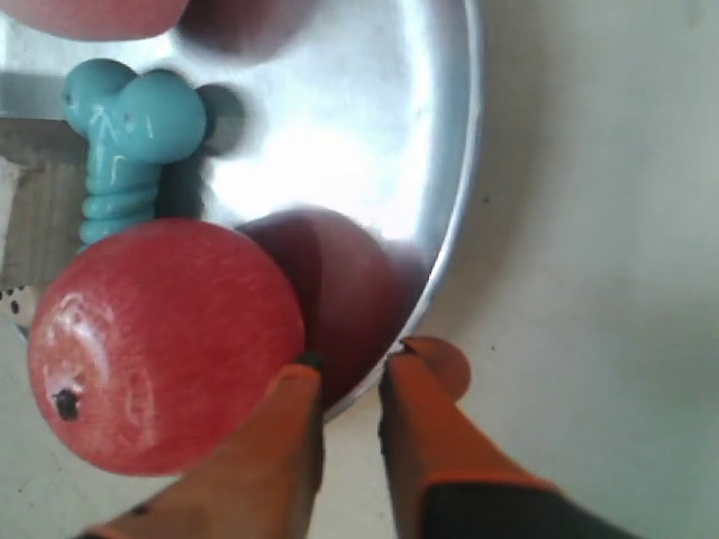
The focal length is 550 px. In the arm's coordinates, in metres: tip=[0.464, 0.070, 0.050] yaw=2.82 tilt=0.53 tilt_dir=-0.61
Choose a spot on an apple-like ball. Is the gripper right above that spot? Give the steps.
Apple-like ball: pixel (157, 337)
Spot straight below the gripper: (455, 309)
Gap right in the picture ~ -0.059 m
Gap up in the picture ~ 0.002 m
Picture right, in the arm's axes = (cos(yaw), sin(yaw)) = (cos(2.82), sin(2.82)) = (-0.949, 0.316)
Picture up, in the arm's axes = (-sin(yaw), cos(yaw)) = (-0.316, -0.949)
Move = gap right * picture right + gap up * picture up = -0.059 * (-0.949, 0.316) + 0.002 * (-0.316, -0.949) = (0.055, -0.021) m
Target = tip + move = (0.464, 0.070) + (0.055, -0.021) = (0.519, 0.049) m
Distance to move = sqrt(0.055**2 + (-0.021)**2) = 0.059 m
Lined up (within 0.02 m)? 0.059 >= 0.02, so no
